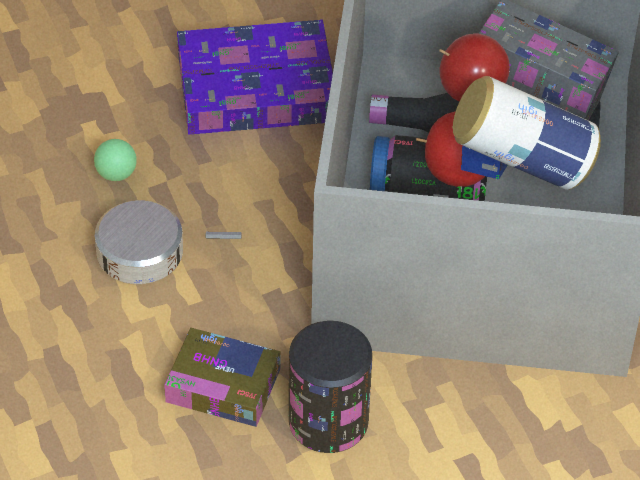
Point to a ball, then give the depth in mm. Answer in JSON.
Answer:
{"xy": [115, 160], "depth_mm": 2142}

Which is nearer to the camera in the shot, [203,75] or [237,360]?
[237,360]

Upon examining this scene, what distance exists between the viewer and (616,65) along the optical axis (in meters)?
2.262

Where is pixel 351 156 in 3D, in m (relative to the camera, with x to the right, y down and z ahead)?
(0.032, -0.085, 2.197)

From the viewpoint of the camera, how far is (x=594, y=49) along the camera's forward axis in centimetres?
211.3

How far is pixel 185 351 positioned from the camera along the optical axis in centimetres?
200.1

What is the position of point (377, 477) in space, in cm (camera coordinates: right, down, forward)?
(5.2, 21.5, 195.0)

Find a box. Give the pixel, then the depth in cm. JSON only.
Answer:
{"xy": [551, 59], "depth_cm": 209.3}

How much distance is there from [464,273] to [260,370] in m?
0.212

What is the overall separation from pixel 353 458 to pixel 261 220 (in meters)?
0.298

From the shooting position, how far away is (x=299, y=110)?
86.98 inches

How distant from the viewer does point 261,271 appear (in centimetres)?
210.2

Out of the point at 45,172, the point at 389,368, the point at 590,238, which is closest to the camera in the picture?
the point at 590,238

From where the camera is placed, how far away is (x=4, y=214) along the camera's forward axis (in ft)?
7.033

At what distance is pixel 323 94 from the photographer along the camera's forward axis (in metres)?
2.210

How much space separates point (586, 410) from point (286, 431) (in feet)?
0.920

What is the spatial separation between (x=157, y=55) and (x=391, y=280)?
47.1 cm

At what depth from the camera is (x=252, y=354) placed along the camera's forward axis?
2.000 metres

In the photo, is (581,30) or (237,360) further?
(581,30)
